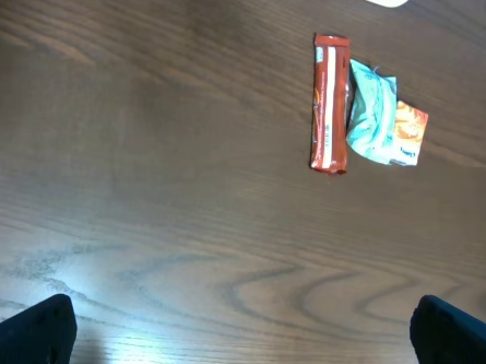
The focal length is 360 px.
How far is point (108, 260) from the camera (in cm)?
37.8
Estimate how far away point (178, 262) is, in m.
0.402
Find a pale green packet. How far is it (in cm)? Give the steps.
Location: (372, 119)
Edges: (369, 159), (374, 71)
Apparent size = √((374 − 369)² + (159 − 71)²) = 88 px
Physical size ≈ 11.2 cm
Depth = focal length × physical size ÷ apparent size = 360 × 11.2 ÷ 88 = 45.8 cm
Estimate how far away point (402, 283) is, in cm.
50.3
